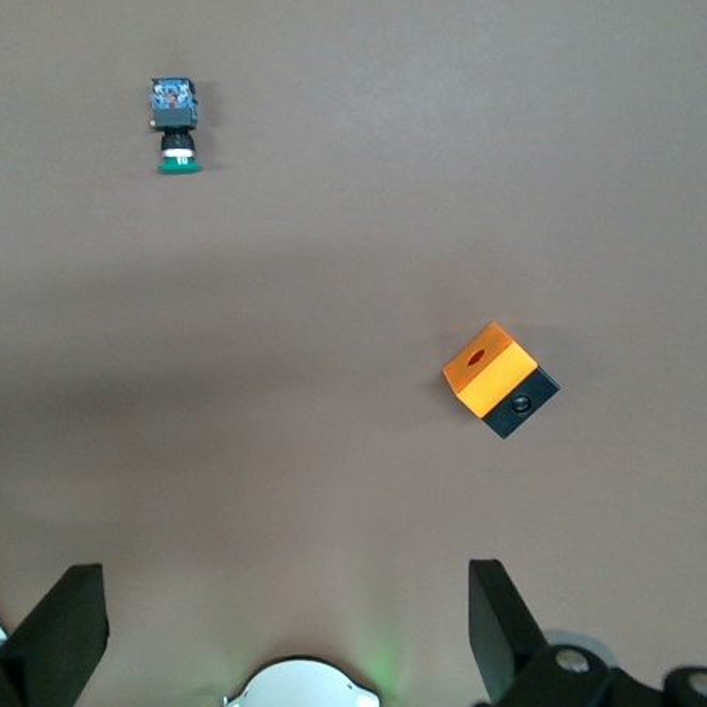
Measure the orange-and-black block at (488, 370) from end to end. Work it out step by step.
True size ~ 9.0 cm
Edges: (466, 347), (530, 414)
Size in pixels = sqrt((530 - 466)**2 + (414 - 347)**2) = 93 px
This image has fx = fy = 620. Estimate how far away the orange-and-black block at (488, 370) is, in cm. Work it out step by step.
Depth = focal length * true size / size in pixels = 620 * 9.0 / 93 = 60.0 cm
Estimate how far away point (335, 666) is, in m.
0.743
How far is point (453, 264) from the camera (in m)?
0.604
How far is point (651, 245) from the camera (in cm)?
59.8
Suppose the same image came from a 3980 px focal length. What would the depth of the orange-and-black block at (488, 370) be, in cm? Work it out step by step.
Depth = focal length * true size / size in pixels = 3980 * 9.0 / 93 = 385.2 cm
